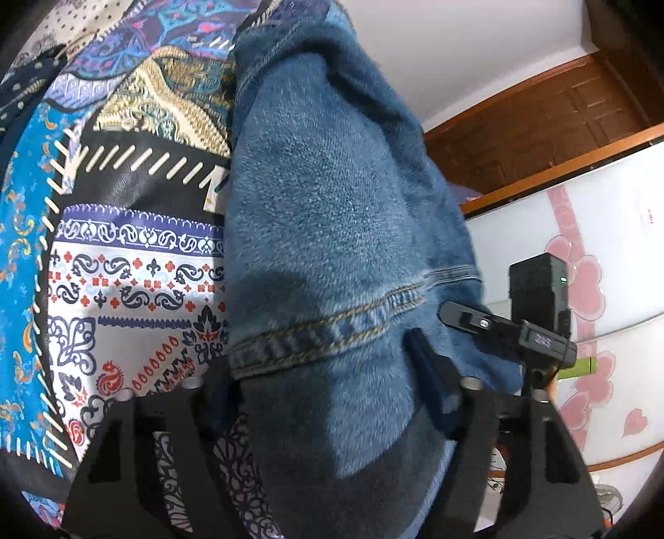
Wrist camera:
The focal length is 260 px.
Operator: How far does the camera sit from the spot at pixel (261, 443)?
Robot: The spot at pixel (261, 443) sits about 8.2 centimetres away.
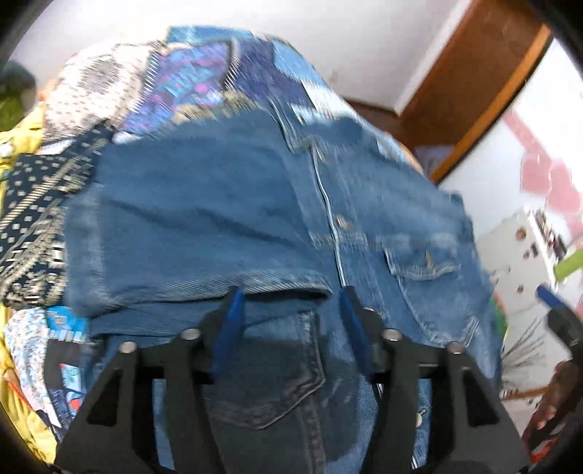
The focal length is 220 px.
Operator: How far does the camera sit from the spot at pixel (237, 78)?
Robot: The spot at pixel (237, 78) sits about 33.4 centimetres away.
